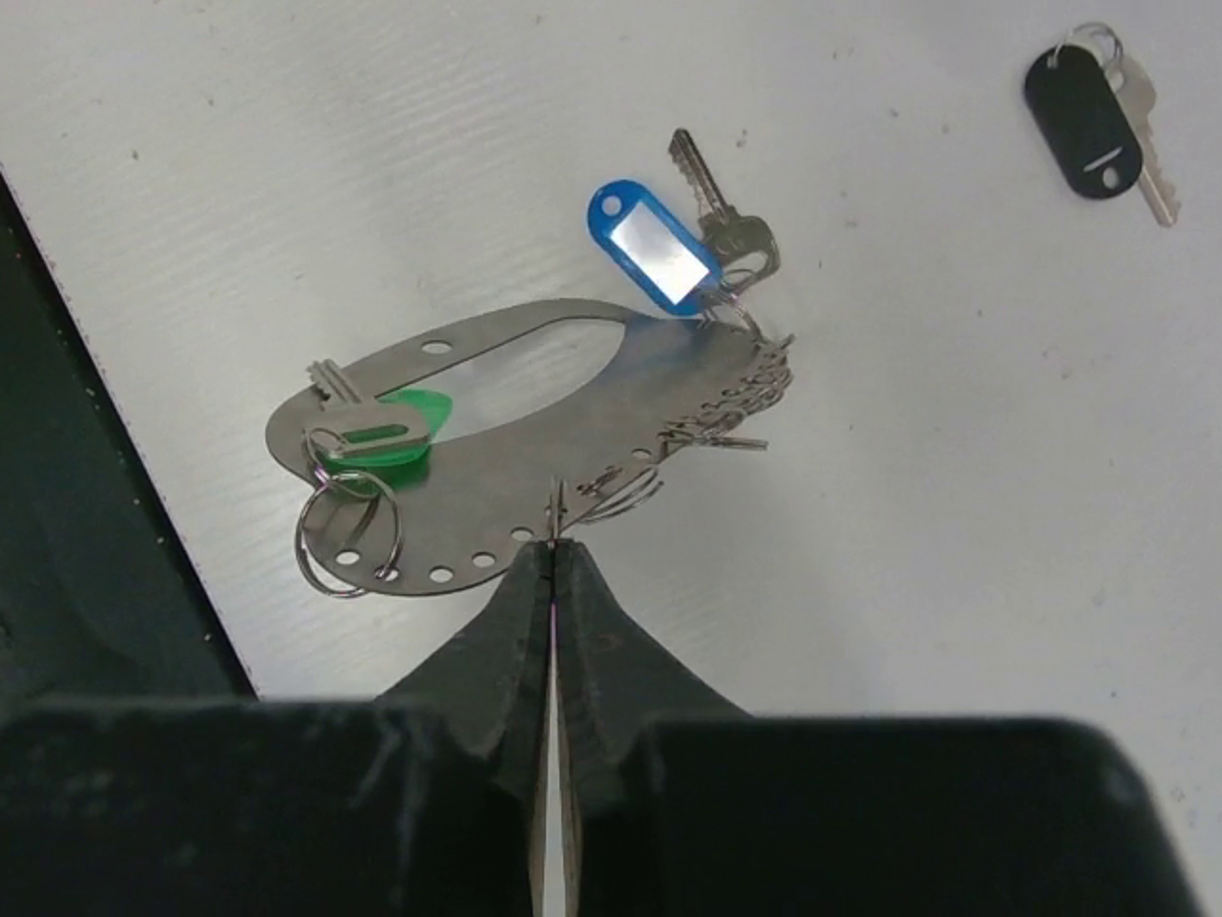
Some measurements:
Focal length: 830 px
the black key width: 2.3cm
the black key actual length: 4.8cm
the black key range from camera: 24.7cm
